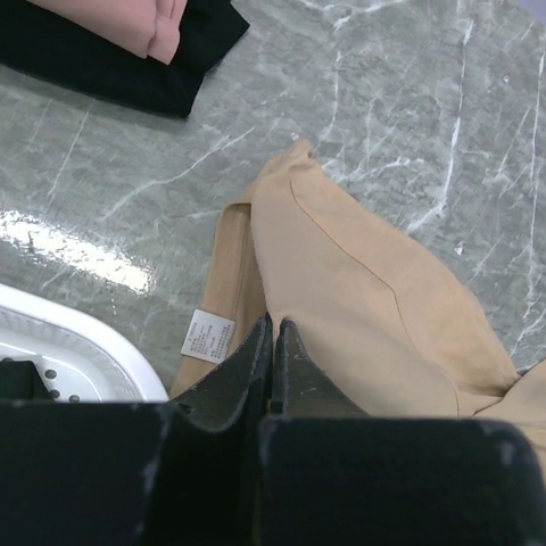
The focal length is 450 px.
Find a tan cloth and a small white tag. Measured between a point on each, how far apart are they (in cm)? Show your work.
Tan cloth: at (403, 338), depth ~ 32.4 cm
Small white tag: at (211, 330), depth ~ 31.0 cm
Offset across the image ~ 13.7 cm
Depth offset = 32.4 - 31.0 = 1.4 cm
Total distance = sqrt(offset across the image**2 + depth offset**2) = sqrt(13.7**2 + 1.4**2) = 13.8 cm
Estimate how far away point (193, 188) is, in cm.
31.7
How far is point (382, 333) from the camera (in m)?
0.311
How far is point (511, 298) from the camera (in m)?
0.417
